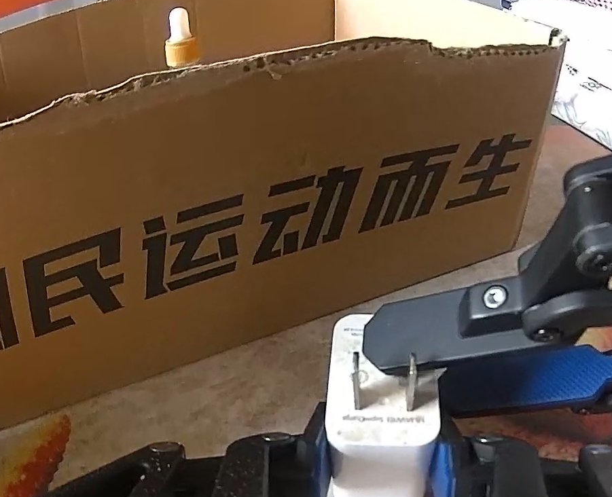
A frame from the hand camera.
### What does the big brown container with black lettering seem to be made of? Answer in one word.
Cardboard

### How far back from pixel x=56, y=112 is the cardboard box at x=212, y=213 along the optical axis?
4.1 centimeters behind.

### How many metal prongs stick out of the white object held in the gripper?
Two metal prongs stick out of it.

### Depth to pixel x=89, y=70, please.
Maybe 31.4 centimeters.

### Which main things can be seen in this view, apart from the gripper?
A box, a white charger, a dropper top

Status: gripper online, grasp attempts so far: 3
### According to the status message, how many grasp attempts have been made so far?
3 grasp attempts

